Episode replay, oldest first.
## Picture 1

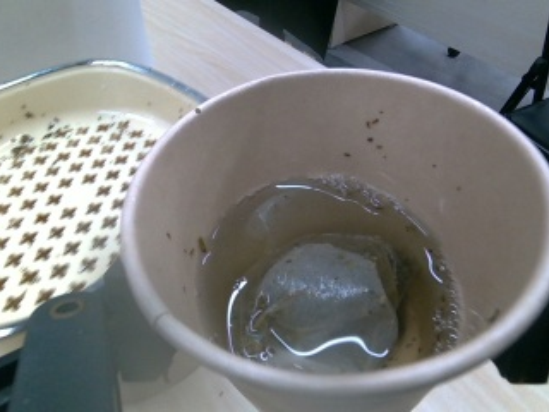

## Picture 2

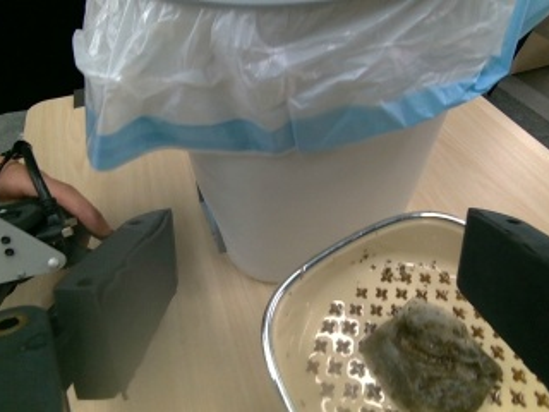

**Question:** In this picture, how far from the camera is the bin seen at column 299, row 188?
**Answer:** 22.9 centimeters

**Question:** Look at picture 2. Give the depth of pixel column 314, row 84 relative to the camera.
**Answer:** 16.2 centimeters

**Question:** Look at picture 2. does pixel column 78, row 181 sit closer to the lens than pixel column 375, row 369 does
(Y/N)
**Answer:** N

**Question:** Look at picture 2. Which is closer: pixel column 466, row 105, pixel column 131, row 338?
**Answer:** pixel column 131, row 338

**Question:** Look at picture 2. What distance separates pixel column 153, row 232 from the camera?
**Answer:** 8.6 centimeters

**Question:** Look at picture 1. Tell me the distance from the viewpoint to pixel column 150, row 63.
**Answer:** 31.8 centimeters

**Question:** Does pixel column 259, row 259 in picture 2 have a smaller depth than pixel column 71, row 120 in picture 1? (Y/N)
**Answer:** N

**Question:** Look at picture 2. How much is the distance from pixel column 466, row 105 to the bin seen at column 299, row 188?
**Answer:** 38.8 centimeters

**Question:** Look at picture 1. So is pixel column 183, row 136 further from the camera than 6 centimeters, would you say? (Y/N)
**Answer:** Y

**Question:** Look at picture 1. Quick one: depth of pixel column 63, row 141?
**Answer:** 20.8 centimeters

